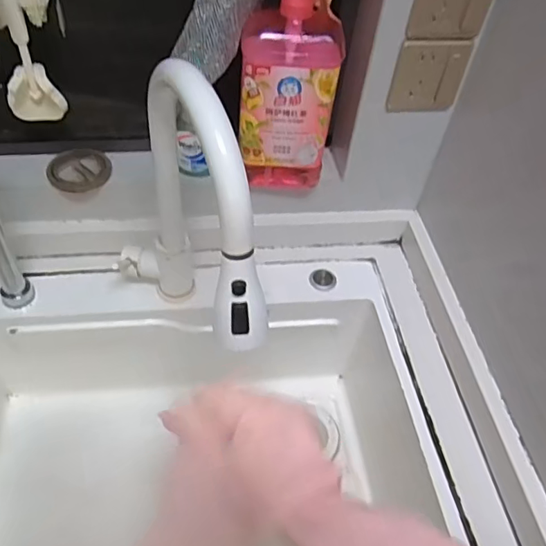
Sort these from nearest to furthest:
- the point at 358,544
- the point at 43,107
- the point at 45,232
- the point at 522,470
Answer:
1. the point at 358,544
2. the point at 522,470
3. the point at 43,107
4. the point at 45,232

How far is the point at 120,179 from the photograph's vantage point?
792 mm

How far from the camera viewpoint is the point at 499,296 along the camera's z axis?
732mm

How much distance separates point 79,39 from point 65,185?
0.188m

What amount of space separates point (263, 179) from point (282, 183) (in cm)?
2.8

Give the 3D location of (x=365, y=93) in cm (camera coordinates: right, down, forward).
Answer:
(12.8, -24.9, 73.9)

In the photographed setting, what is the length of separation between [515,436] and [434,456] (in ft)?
0.296

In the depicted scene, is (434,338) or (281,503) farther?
(434,338)

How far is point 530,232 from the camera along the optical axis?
0.676m

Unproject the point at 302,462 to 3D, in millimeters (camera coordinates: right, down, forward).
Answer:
(21, 134, 380)

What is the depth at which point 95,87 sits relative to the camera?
2.355 ft

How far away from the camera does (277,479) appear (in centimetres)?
37.1

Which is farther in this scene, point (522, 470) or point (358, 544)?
point (522, 470)

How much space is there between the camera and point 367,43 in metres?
0.627

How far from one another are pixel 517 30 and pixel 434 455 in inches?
19.24

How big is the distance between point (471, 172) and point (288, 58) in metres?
0.294

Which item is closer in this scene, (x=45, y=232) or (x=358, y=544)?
(x=358, y=544)

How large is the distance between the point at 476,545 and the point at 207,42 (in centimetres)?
61.2

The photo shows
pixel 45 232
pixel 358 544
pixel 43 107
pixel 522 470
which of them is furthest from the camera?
pixel 45 232

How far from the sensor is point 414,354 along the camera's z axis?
0.717 meters

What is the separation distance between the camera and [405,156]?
79.0 cm

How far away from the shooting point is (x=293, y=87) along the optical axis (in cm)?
61.2

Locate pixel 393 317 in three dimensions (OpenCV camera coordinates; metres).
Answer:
(0.168, 0.062, 0.756)
